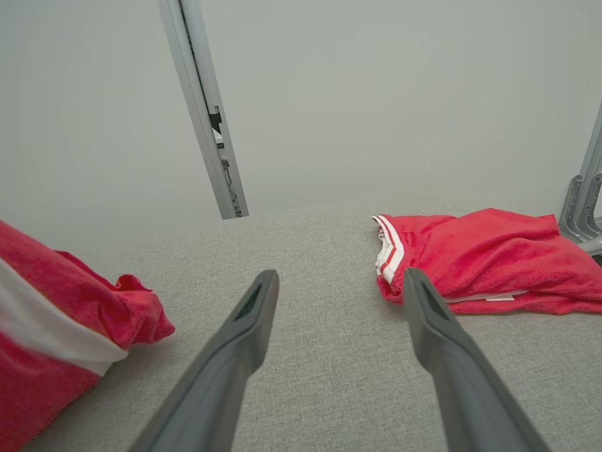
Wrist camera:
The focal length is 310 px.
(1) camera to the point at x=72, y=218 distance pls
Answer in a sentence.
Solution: Seen from the camera, the point at x=72, y=218 lies at a depth of 779 millimetres.
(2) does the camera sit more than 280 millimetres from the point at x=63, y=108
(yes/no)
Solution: yes
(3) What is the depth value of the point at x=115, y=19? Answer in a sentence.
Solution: The range from the camera to the point at x=115, y=19 is 639 millimetres.
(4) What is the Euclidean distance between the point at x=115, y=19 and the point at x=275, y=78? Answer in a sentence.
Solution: From the point at x=115, y=19 to the point at x=275, y=78 it is 311 millimetres.
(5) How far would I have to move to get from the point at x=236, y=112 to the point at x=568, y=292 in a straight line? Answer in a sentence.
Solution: The actual distance between the point at x=236, y=112 and the point at x=568, y=292 is close to 690 millimetres.
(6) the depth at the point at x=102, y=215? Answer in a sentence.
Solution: Relative to the camera, the point at x=102, y=215 sits at a depth of 783 millimetres.
